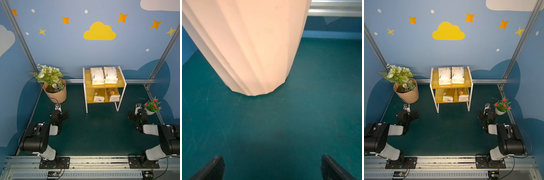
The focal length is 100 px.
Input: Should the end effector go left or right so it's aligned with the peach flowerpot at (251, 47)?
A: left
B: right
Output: A
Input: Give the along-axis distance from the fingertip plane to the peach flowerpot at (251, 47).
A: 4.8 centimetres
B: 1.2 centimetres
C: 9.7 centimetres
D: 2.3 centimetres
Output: A
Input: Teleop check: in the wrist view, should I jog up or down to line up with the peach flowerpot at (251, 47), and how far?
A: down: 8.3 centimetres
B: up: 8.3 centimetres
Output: B
